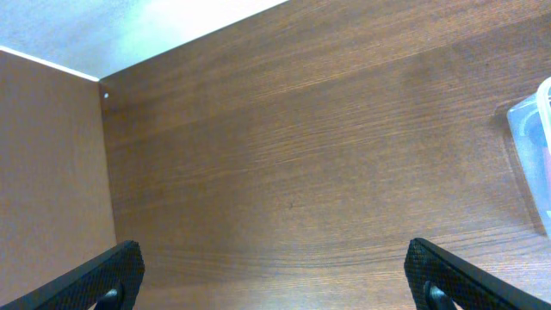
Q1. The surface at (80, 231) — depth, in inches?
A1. About 19.3 in.

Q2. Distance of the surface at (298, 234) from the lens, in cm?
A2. About 42.0 cm.

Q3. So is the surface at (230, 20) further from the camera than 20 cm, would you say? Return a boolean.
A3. True

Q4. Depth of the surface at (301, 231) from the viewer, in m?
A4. About 0.419 m.

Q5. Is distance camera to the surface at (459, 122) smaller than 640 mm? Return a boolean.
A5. True

